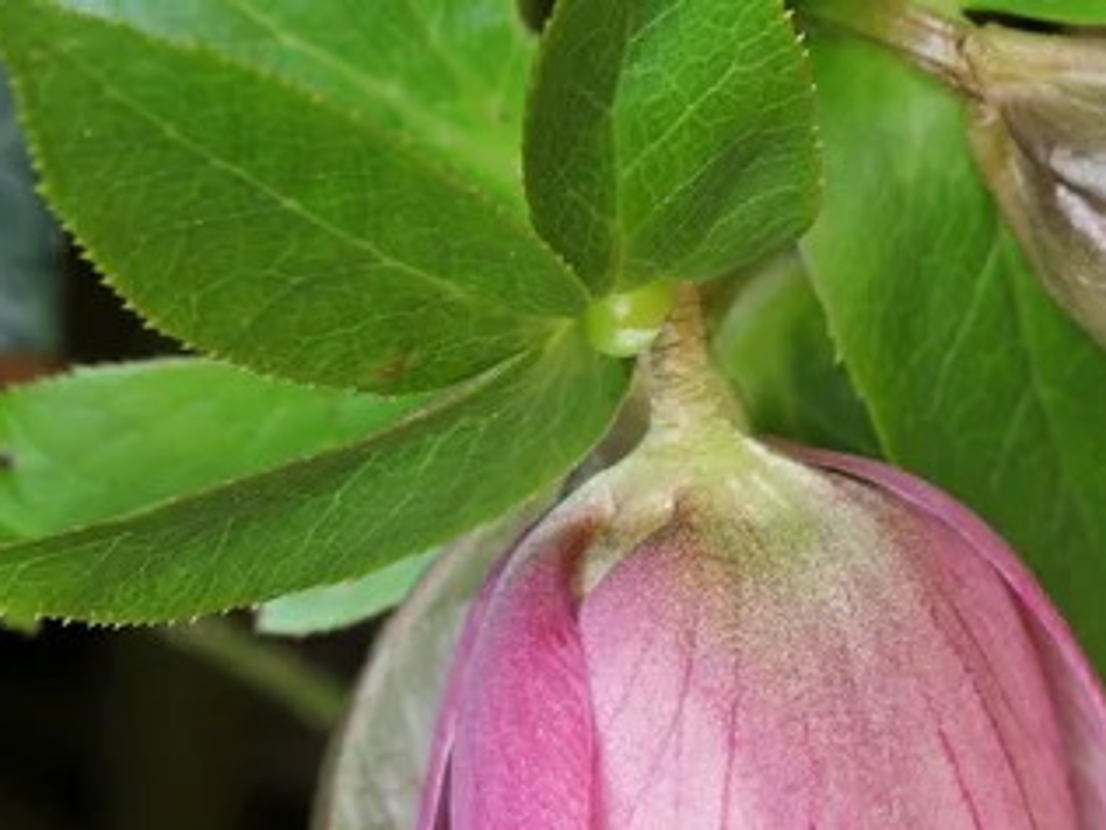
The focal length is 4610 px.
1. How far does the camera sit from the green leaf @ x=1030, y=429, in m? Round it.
Roughly 0.22 m.
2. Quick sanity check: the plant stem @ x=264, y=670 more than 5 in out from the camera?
Yes.
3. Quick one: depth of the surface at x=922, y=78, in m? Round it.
0.21 m, roughly.
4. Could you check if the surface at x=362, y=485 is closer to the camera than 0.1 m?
No.
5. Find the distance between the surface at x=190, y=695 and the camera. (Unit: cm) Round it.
36 cm.
